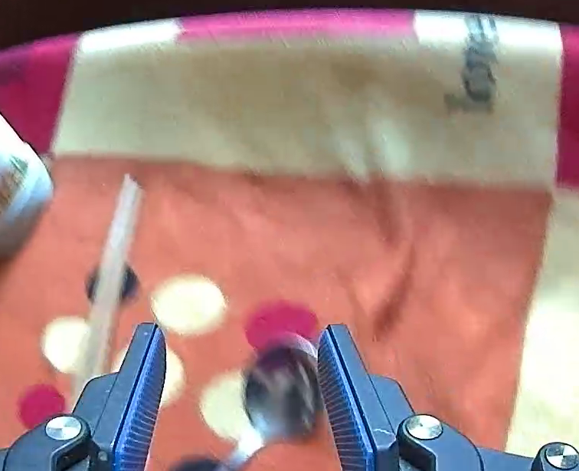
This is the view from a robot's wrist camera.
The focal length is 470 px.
how far is it the spoon at (x=285, y=398) to the spot at (x=469, y=305)
3.6in

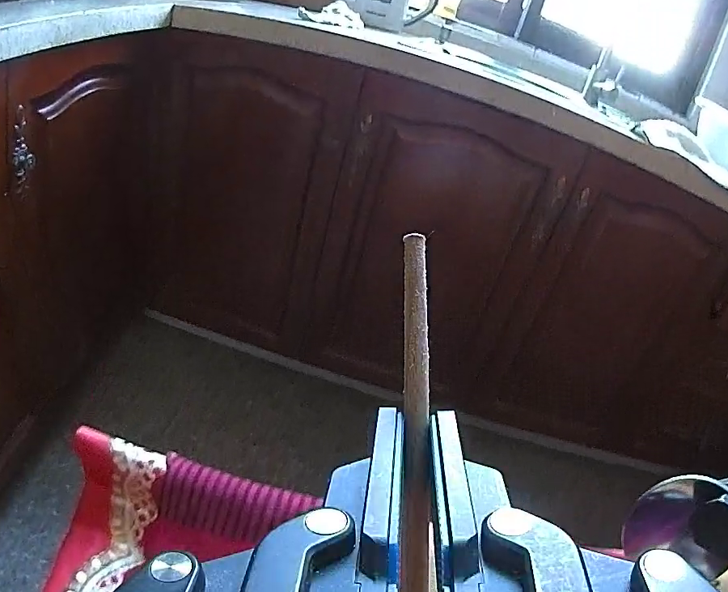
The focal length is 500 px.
how far is it the spot at (x=9, y=279) to the spoon at (x=666, y=521)
32.4in

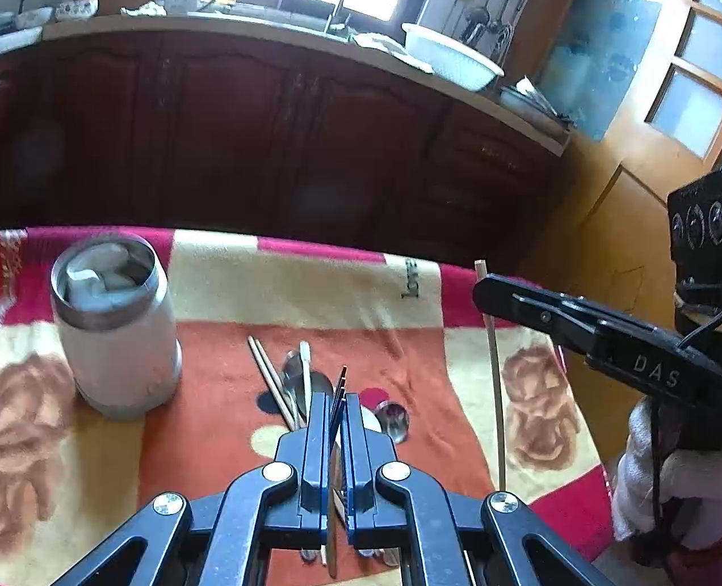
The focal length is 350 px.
how far is it the spot at (x=407, y=199) to the spot at (x=128, y=398)
41.6in

